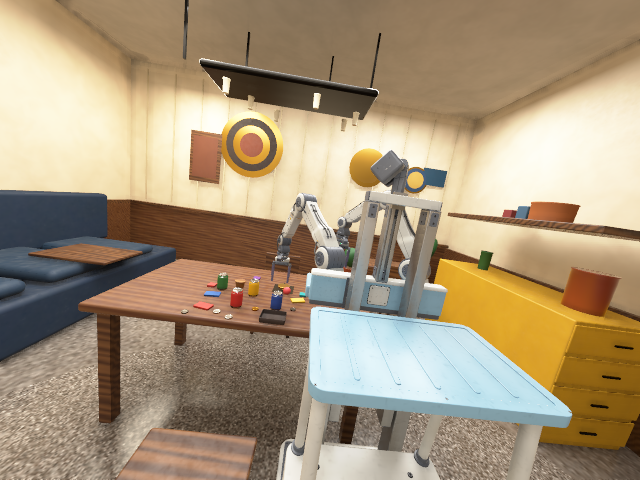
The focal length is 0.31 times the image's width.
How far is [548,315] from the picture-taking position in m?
1.61

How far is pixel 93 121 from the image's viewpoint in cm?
324.1

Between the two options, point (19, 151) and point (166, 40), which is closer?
point (19, 151)

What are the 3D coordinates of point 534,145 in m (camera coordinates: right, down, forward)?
(2.739, -1.207, 2.862)

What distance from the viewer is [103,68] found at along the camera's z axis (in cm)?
327.7

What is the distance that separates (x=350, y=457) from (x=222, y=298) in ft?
3.36

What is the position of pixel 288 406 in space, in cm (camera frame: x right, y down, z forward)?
(-22.5, 118.9, 160.0)

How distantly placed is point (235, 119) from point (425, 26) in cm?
299.1

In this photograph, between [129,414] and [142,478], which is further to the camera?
[129,414]

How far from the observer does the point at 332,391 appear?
0.38 m

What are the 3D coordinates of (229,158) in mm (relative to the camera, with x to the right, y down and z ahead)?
(-1601, -1442, 3965)

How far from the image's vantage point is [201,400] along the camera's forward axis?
5.077 feet

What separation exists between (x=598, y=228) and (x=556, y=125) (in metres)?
2.08

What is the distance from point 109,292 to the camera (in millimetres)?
1273

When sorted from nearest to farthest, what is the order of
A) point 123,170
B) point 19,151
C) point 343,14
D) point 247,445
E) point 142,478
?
point 142,478 < point 247,445 < point 343,14 < point 19,151 < point 123,170

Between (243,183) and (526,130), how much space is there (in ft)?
14.19

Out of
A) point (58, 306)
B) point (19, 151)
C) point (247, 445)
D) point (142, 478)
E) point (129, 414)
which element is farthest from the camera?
point (19, 151)

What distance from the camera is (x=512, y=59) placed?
2.47 meters

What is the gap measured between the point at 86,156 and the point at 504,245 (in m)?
6.03

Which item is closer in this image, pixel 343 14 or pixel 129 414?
pixel 129 414

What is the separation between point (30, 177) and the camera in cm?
261.9

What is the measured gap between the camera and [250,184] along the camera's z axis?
409.5 cm

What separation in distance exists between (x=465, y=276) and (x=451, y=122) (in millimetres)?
3016
